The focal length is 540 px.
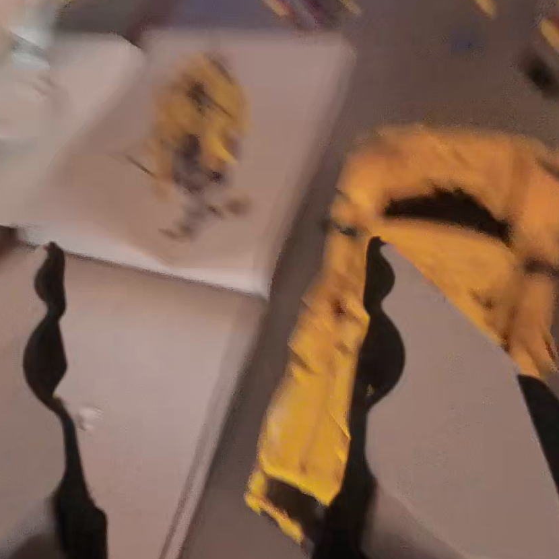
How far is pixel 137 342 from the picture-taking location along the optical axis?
1.085 feet

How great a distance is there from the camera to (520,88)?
0.428m

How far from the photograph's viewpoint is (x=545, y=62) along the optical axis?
0.438 meters

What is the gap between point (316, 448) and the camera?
25.6 cm

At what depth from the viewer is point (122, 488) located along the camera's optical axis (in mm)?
294

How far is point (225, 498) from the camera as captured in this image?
0.293 m

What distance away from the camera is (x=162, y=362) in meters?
0.323

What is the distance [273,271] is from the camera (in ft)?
1.206

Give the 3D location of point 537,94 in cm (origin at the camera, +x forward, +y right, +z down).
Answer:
(42.3, 18.2, -13.2)

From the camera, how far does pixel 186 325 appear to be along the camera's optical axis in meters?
0.332
